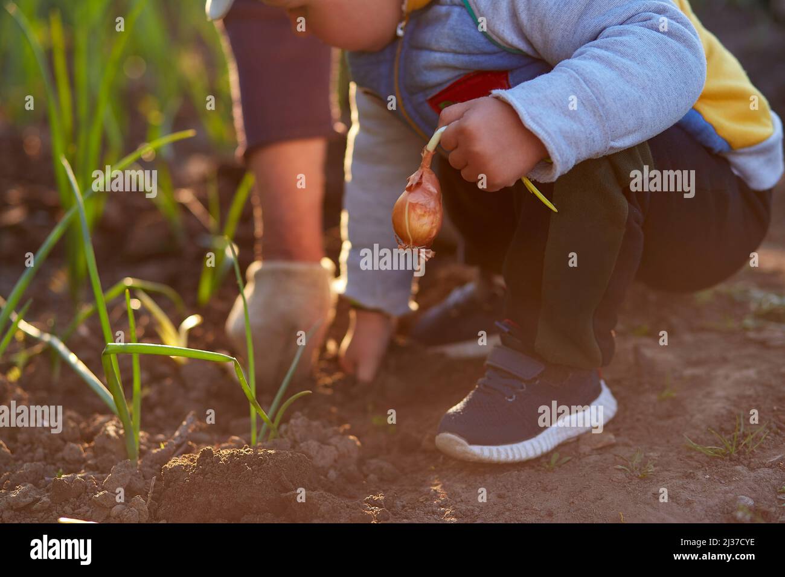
- Determine whether the work glove near x=284, y=316 is narrower than 13 cm.
= yes
- What length does the white sneaker sole near x=533, y=443 have? (Unit: centimeters) Just the number.
= 15.5
- Estimate the actual length of the child's sneaker near x=523, y=410. (Unit: centimeters) Just the number.
= 15.7
- Distance of the white sneaker sole near x=533, y=443 from the lens? (Unit: centimeters) Just the number.
= 108.2
- Longest visible extent of the green shoot in soil near x=102, y=316? (Unit: centimeters) Just the number.
= 27.2
